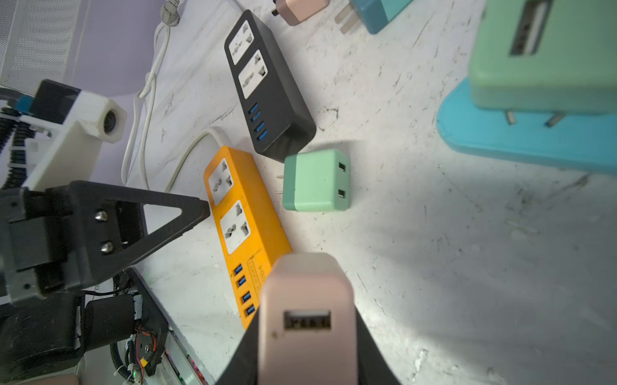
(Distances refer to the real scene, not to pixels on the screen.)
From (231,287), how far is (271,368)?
0.20 m

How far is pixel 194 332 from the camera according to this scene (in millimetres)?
261

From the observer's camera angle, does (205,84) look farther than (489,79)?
Yes

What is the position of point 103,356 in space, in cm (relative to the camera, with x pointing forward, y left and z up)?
(44.2, 40.9, -32.6)

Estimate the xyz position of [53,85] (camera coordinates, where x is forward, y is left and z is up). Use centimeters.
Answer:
(16.5, 19.1, 7.1)

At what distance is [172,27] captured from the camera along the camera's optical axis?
47.0cm

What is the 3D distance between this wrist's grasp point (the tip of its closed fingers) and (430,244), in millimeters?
85

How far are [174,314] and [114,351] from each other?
0.678 ft

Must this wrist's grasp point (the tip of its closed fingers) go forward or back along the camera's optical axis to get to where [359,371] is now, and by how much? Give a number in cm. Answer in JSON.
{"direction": "back", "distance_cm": 3.5}

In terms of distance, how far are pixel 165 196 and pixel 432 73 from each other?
0.21 meters

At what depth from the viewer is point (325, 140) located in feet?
0.60

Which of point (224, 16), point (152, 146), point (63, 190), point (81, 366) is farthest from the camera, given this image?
point (81, 366)

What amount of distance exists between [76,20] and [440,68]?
610 millimetres

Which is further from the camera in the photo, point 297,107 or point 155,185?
point 155,185

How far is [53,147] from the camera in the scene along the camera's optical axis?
6.18 inches

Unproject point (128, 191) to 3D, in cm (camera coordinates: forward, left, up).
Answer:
(16.1, 13.1, -0.4)

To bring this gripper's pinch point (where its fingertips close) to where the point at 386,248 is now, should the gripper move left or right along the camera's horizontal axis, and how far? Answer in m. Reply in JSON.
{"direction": "right", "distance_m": 0.055}

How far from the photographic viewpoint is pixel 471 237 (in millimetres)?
118

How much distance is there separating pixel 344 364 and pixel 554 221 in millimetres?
117

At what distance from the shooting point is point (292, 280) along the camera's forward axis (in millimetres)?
59

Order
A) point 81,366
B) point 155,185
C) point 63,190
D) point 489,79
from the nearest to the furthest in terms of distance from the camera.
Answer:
point 489,79 < point 63,190 < point 155,185 < point 81,366

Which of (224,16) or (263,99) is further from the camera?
(224,16)

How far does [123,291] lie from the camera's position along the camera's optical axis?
38.7 centimetres

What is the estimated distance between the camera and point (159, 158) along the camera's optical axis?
0.41m

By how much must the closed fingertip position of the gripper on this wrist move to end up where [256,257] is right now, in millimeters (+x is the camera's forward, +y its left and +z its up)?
(76, 36, -2)

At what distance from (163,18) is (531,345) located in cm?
63.3

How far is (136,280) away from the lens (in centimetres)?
37.5
